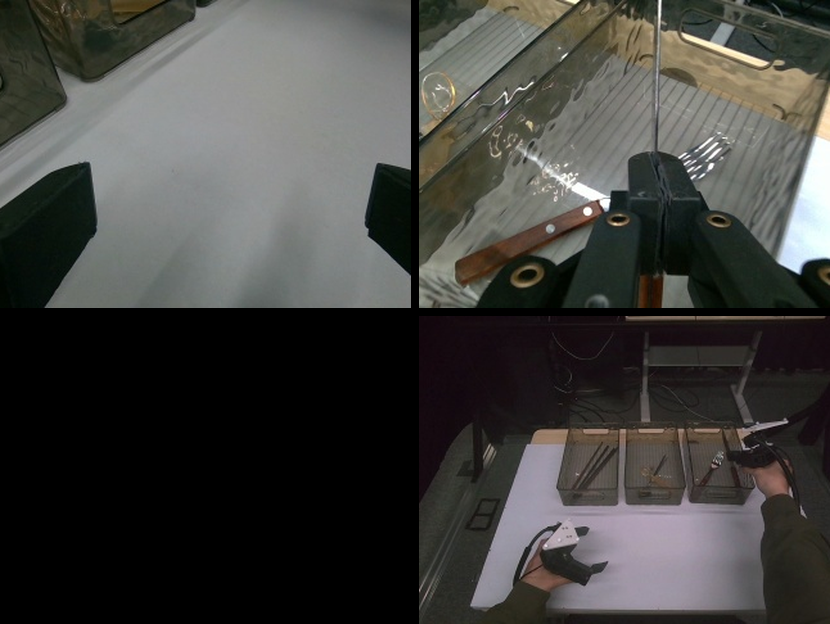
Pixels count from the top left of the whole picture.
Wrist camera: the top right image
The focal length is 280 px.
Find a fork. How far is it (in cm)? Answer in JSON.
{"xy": [702, 158], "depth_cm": 22.6}
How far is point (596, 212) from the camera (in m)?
0.192
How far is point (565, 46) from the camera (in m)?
0.216
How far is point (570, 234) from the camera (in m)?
0.194
